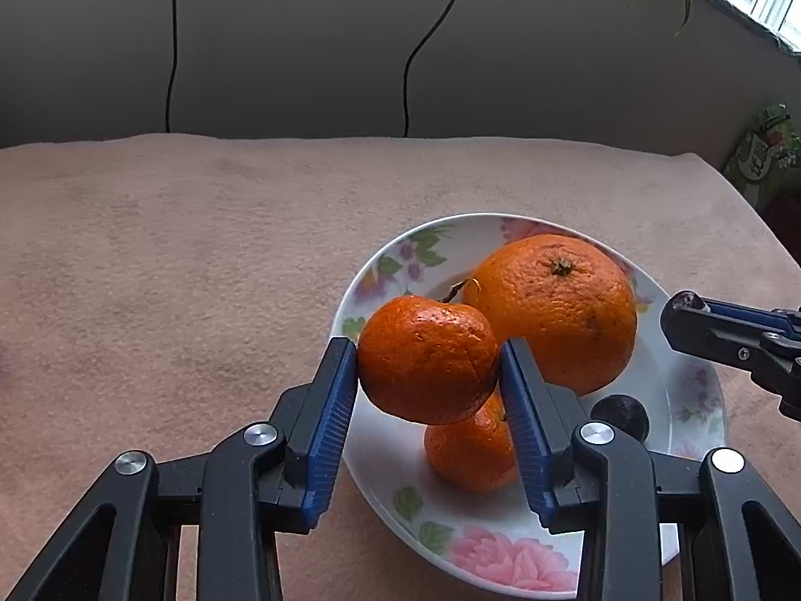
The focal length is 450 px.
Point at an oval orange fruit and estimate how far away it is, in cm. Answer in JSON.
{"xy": [427, 356], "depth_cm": 10.7}
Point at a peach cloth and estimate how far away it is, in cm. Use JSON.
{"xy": [148, 288], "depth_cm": 17.7}
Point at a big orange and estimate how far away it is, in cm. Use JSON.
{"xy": [552, 291], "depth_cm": 15.6}
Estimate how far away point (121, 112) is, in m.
0.343
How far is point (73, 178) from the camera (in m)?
0.207
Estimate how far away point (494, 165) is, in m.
0.317
